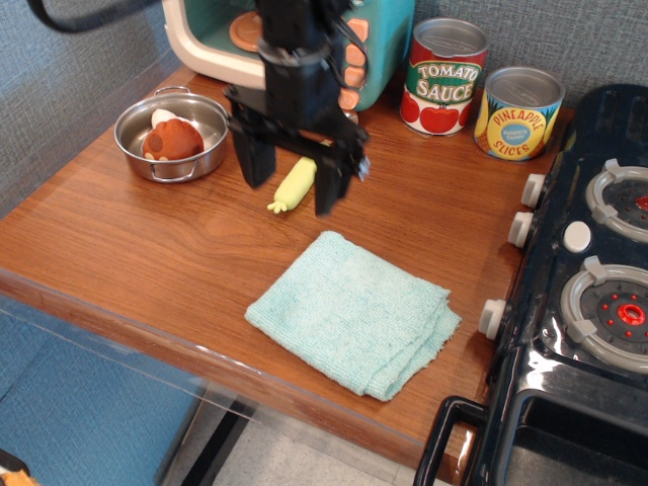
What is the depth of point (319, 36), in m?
0.337
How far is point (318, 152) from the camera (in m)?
0.376
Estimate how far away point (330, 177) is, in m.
0.370
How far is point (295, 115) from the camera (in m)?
0.359
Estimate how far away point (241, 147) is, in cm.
39.9
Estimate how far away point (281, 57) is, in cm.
33.0
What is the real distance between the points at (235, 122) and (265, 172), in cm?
4.8
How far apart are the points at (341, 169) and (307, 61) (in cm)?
6.9
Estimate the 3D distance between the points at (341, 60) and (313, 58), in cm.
4.3
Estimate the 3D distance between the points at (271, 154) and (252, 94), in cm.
5.0
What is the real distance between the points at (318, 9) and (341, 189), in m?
0.122
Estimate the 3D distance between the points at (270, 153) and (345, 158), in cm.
7.4
